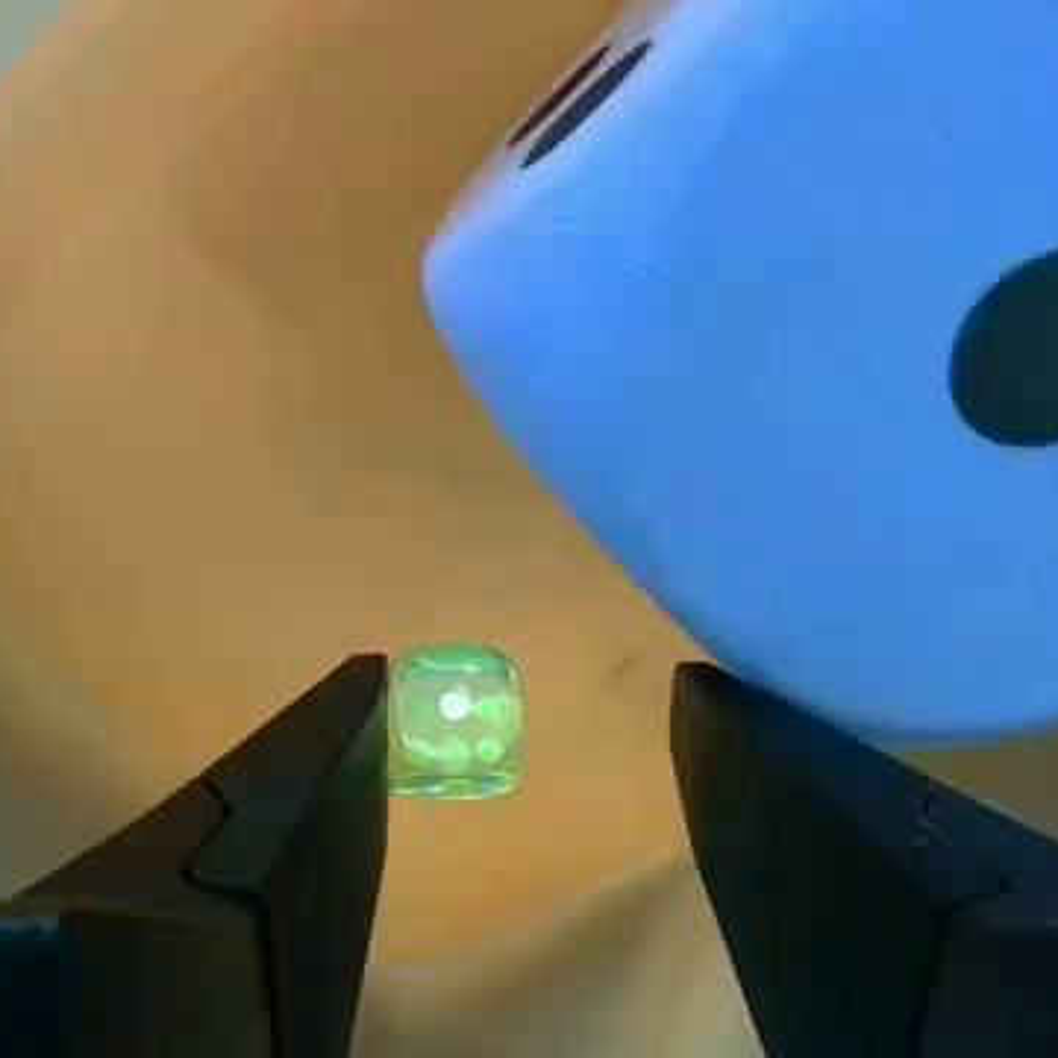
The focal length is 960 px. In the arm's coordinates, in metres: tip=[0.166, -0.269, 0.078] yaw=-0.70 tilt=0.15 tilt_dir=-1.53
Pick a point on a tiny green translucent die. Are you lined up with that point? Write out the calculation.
Tiny green translucent die: pixel (456, 724)
Where the gripper would land: (457, 463)
Error right in the image ≈ -0.009 m
Error up in the image ≈ -0.001 m
Image right, in the arm's axes = (cos(yaw), sin(yaw)) = (cos(-0.70), sin(-0.70)) = (0.765, -0.644)
Image up, in the arm's axes = (-sin(yaw), cos(yaw)) = (0.644, 0.765)
Move = error right × image right + error up × image up = -0.009 × (0.765, -0.644) + (-0.001) × (0.644, 0.765) = (-0.008, 0.005) m
New position = tip + move = (0.166, -0.269) + (-0.008, 0.005) = (0.158, -0.264) m
Length of the move = √((-0.008)² + 0.005²) = 0.009 m
Lined up (within 0.02 m)? 0.009 < 0.02, so yes
